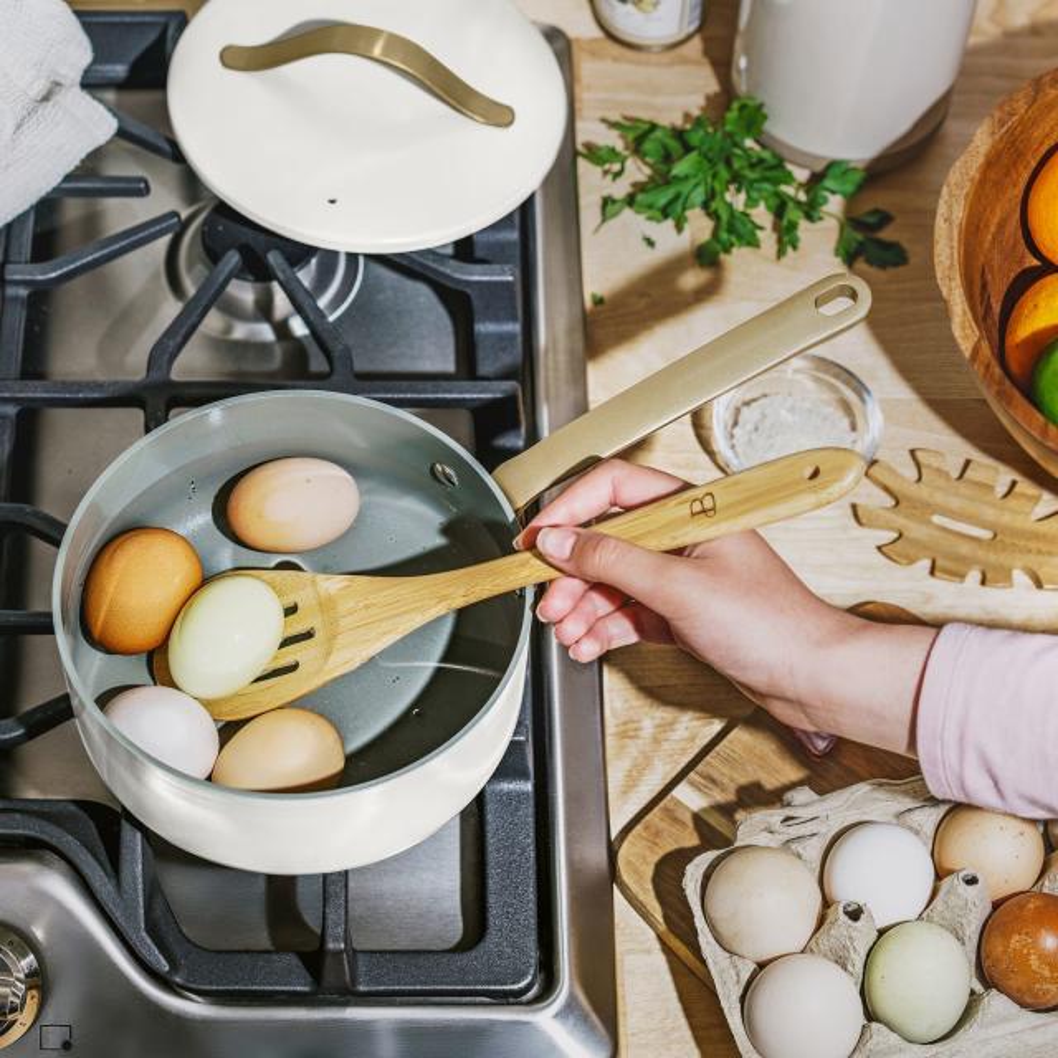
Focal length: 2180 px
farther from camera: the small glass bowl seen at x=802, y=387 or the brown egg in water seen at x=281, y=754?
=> The small glass bowl.
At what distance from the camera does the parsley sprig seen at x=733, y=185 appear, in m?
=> Around 1.069 m.
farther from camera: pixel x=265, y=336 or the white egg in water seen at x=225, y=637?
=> Pixel x=265, y=336.
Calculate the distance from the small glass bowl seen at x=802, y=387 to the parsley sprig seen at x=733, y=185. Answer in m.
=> Around 0.112 m.
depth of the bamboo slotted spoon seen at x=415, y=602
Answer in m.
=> Around 0.862 m.
